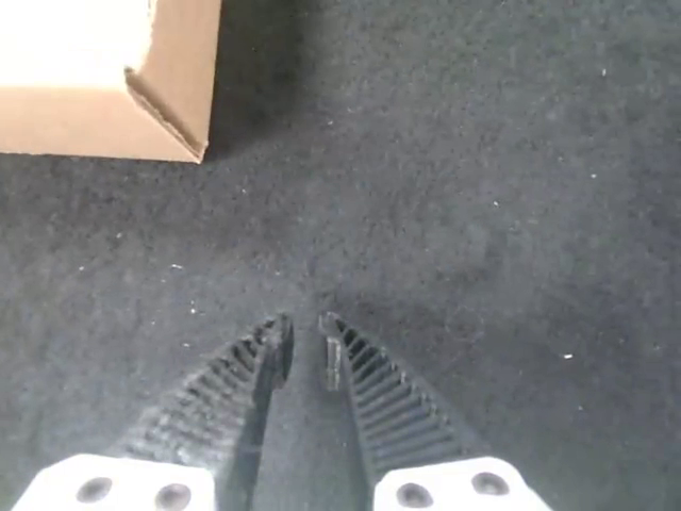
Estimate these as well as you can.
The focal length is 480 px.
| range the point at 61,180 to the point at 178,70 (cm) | 6 |
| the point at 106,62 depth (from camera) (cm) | 9 |
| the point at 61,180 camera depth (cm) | 15 |
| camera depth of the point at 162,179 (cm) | 15 |
